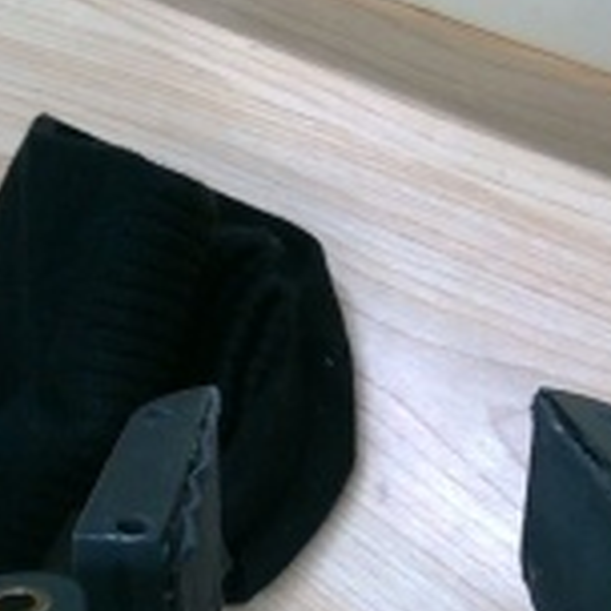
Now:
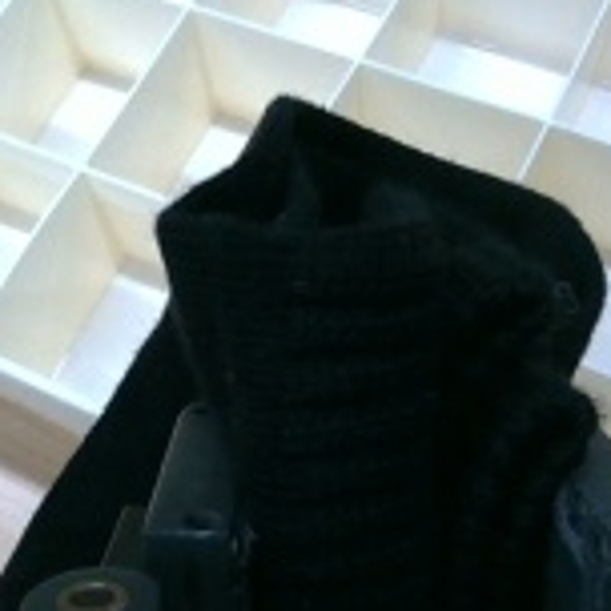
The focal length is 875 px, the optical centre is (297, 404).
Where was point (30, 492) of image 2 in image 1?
[424, 115]
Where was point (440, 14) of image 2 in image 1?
out of view
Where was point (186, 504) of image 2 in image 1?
on the gripper
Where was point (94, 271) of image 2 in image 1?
out of view
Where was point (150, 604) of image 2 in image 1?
on the gripper
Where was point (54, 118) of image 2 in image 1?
out of view
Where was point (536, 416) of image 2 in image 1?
on the gripper
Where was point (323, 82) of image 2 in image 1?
out of view
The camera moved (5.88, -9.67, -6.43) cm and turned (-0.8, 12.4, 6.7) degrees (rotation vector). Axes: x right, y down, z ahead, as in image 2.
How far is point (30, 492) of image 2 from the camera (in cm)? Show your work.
Match in image 1: (424, 115)
Lens distortion: small
Without the rotation = (424, 115) rotated by (0.8, -12.4, -6.7) degrees = (199, 101)
Disparity in y = 101 - 492 = -391 px
Pixels from centre = 101 - 404 = -303 px
Depth = (focal length * move down - pixels from centre * move ahead) / disparity = (875 * (-9.67) - (-303) * (-6.43)) / (-391) = (-8461.25 - 1948.29) / (-391) = -10409.54 / (-391) = 26.6 cm
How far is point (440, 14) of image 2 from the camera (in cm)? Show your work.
Match in image 1: out of view, so can't triangulate
Depth by eye ≈ 29.2 cm
